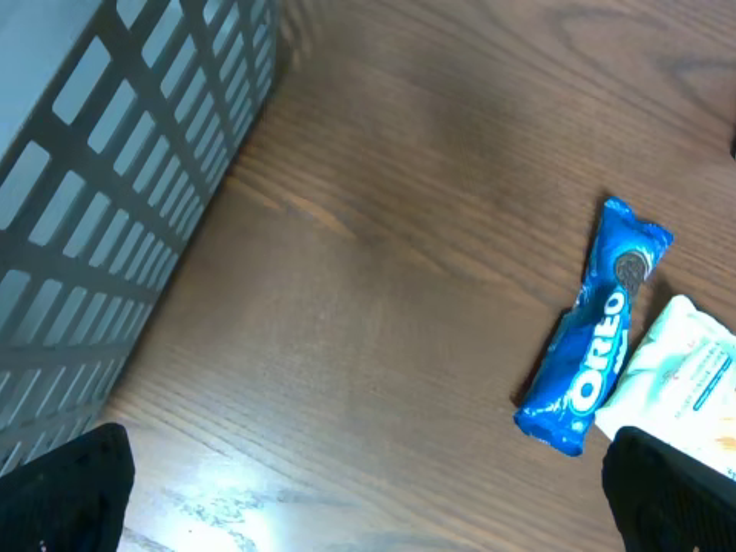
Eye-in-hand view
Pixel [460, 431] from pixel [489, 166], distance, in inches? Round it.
Approx. 8 inches

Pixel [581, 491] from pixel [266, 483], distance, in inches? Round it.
Approx. 9 inches

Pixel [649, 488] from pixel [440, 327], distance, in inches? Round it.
Approx. 12 inches

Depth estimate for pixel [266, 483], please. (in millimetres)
Approx. 352 millimetres

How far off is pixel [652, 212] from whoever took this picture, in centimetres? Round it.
Approx. 41 centimetres

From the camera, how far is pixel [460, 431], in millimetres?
Approx. 369 millimetres

